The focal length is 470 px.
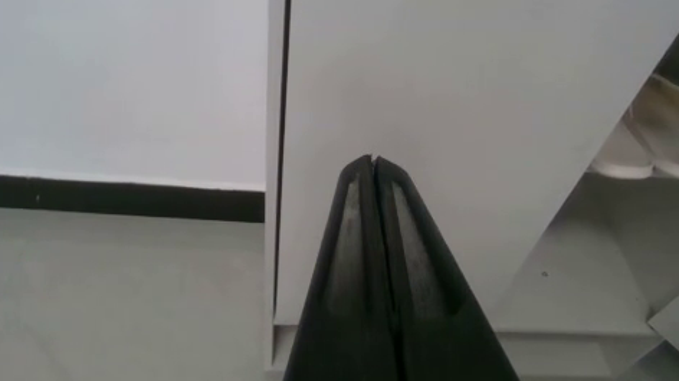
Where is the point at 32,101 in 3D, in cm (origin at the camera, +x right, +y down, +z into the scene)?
(-40.2, -11.7, 60.9)

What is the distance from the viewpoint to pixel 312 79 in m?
0.278

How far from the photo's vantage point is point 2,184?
699mm

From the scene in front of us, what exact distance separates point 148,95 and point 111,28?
9.4 cm

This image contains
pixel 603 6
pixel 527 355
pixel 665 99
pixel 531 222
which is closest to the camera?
pixel 603 6

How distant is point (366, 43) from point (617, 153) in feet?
1.009

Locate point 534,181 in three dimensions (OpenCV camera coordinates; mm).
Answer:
(148, -7, 359)

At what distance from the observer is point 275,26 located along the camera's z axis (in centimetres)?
25.1

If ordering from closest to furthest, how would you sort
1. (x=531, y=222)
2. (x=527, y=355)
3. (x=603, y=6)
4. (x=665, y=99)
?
1. (x=603, y=6)
2. (x=531, y=222)
3. (x=665, y=99)
4. (x=527, y=355)

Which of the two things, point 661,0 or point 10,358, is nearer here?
point 661,0

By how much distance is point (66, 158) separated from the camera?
67.7 cm

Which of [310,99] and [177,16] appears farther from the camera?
[177,16]

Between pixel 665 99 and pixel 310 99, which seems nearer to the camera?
pixel 310 99

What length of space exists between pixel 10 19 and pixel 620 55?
611 millimetres

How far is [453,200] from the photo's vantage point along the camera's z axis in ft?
1.205

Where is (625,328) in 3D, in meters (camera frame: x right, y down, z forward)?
(0.348, 0.168, 0.574)

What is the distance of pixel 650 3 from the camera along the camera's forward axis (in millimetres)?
263

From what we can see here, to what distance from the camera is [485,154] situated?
33.5 cm

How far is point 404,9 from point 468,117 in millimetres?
90

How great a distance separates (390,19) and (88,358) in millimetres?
575

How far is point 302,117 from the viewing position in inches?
11.72

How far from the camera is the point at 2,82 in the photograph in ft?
1.935

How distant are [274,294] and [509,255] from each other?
0.711 feet
